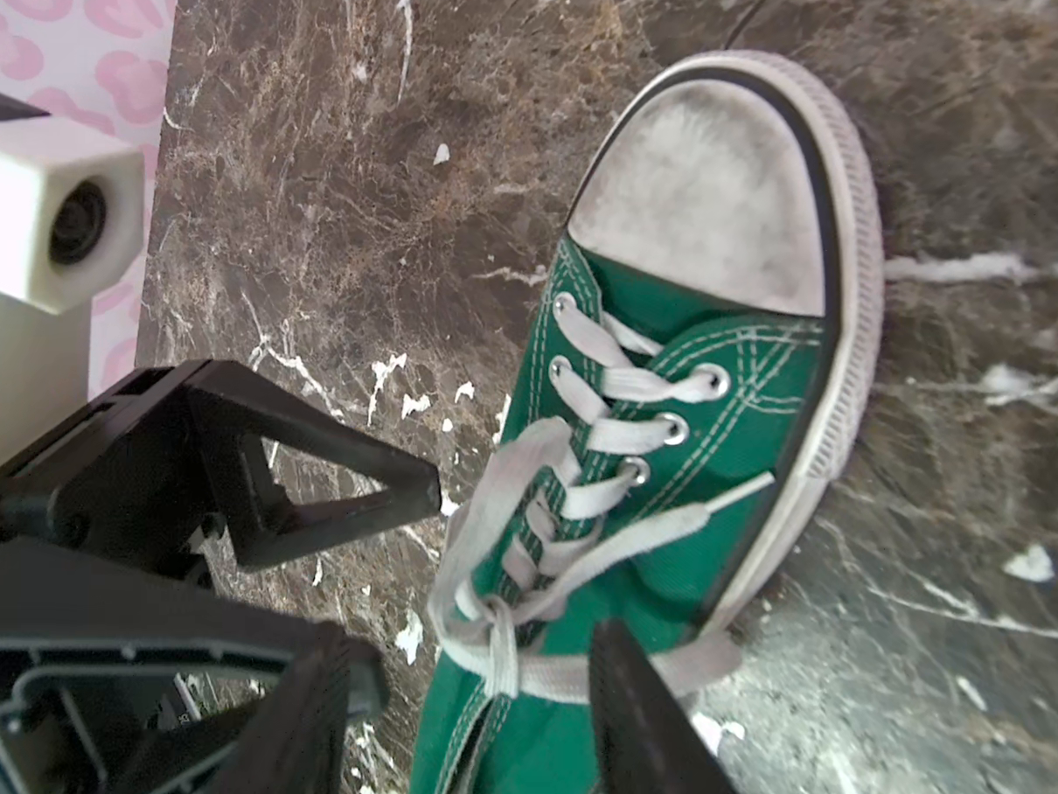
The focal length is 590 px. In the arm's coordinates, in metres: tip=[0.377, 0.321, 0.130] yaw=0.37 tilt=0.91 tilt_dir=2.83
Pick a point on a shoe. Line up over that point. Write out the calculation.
Shoe: at (687, 400)
Spot straight below the gripper: (683, 536)
Offset right in the image ≈ 0.003 m
Offset up in the image ≈ 0.033 m
Image right, in the arm's axes = (cos(yaw), sin(yaw)) = (cos(0.37), sin(0.37)) = (0.932, 0.362)
Image up, in the arm's axes = (-sin(yaw), cos(yaw)) = (-0.362, 0.932)
Move = offset right × image right + offset up × image up = 0.003 × (0.932, 0.362) + 0.033 × (-0.362, 0.932) = (-0.009, 0.032) m
Goal = tip + move = (0.377, 0.321) + (-0.009, 0.032) = (0.368, 0.353) m
Distance to move = √((-0.009)² + 0.032²) = 0.033 m
Lined up before moving (within 0.02 m)? 0.033 ≥ 0.02, so no
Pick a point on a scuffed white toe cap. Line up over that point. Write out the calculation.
Scuffed white toe cap: at (699, 208)
Spot straight below the gripper: (683, 536)
Offset right in the image ≈ 0.009 m
Offset up in the image ≈ 0.078 m
Image right, in the arm's axes = (cos(yaw), sin(yaw)) = (cos(0.37), sin(0.37)) = (0.932, 0.362)
Image up, in the arm's axes = (-sin(yaw), cos(yaw)) = (-0.362, 0.932)
Move = offset right × image right + offset up × image up = 0.009 × (0.932, 0.362) + 0.078 × (-0.362, 0.932) = (-0.020, 0.076) m
Goal = tip + move = (0.377, 0.321) + (-0.020, 0.076) = (0.357, 0.397) m
Distance to move = √((-0.020)² + 0.076²) = 0.079 m
Lined up before moving (within 0.02 m)? 0.079 ≥ 0.02, so no
